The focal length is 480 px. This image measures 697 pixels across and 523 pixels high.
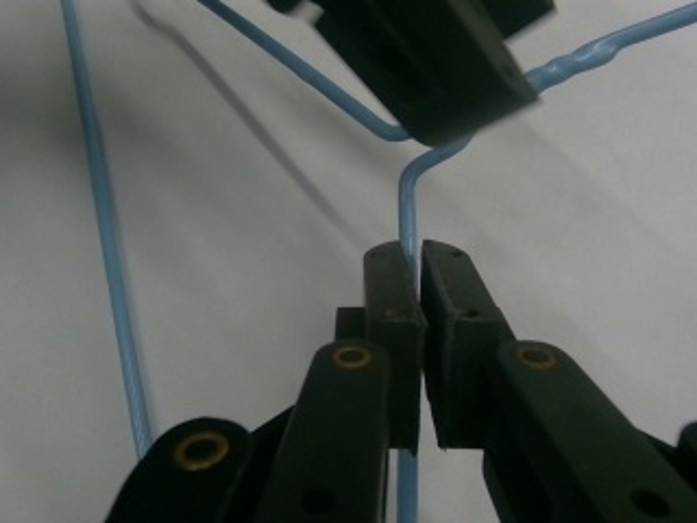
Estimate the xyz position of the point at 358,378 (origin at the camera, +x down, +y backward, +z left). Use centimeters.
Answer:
(1.5, -6.3, -0.1)

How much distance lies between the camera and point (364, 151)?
0.565ft

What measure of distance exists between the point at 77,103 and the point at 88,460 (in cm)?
12.7

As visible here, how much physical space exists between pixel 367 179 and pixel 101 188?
0.303ft

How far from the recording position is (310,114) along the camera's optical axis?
178 mm

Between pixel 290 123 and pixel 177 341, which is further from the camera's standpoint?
pixel 290 123

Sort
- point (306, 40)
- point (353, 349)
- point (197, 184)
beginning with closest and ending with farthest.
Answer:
point (353, 349) < point (197, 184) < point (306, 40)

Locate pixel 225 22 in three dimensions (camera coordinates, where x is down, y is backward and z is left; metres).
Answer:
(-0.097, -0.194, 0.050)

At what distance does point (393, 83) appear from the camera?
0.279 ft

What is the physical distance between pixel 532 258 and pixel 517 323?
0.078ft

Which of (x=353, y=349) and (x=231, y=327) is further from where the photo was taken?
(x=231, y=327)

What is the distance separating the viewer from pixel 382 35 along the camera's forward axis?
0.080 meters

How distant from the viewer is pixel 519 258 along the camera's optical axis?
0.156 meters

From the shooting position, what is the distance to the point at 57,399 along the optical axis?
142mm

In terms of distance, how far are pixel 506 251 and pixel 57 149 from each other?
162 millimetres

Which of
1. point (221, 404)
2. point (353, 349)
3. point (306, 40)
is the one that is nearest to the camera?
point (353, 349)

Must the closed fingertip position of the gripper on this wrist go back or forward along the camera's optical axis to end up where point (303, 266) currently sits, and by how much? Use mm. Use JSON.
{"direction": "forward", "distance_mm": 45}

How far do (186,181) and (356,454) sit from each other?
140 millimetres

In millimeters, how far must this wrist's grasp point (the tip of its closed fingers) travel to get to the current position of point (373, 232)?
52

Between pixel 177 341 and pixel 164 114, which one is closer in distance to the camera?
pixel 177 341

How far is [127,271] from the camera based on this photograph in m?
0.156

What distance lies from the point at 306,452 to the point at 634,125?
0.184 meters

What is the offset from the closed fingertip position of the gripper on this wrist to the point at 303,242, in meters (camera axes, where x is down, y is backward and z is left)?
(-0.013, -0.048, 0.028)

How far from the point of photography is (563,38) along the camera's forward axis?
0.191m

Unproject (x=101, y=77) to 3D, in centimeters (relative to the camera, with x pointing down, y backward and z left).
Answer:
(-7.1, -18.5, 9.5)

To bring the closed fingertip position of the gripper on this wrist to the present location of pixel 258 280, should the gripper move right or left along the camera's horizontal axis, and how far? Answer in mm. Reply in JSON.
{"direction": "left", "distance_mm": 42}

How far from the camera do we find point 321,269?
156 mm
